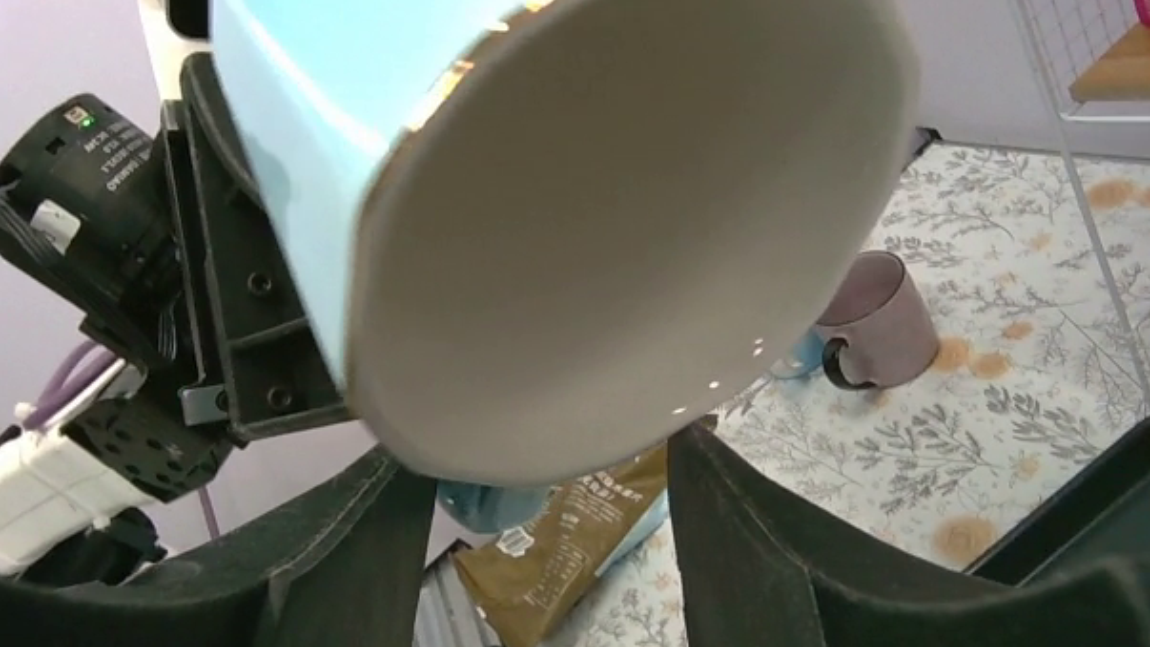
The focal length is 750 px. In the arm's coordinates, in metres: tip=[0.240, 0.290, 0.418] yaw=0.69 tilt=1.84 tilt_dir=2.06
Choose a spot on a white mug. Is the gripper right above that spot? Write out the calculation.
White mug: pixel (576, 123)
Where the gripper would land: below the picture
Gap right in the picture ~ 0.046 m
Gap up in the picture ~ -0.038 m, ignoring height (the point only appears above the landing spot because of the viewpoint)
Picture right, in the arm's axes = (cos(yaw), sin(yaw)) = (cos(0.69), sin(0.69)) = (0.771, 0.637)
Picture up, in the arm's axes = (-sin(yaw), cos(yaw)) = (-0.637, 0.771)
Move = gap right * picture right + gap up * picture up = 0.046 * (0.771, 0.637) + (-0.038) * (-0.637, 0.771) = (0.060, 0.000) m
Goal = tip + move = (0.240, 0.290) + (0.060, 0.000) = (0.300, 0.290) m
Length of the move = sqrt(0.060**2 + 0.000**2) = 0.060 m
Lined up (within 0.02 m)? 0.060 >= 0.02, so no
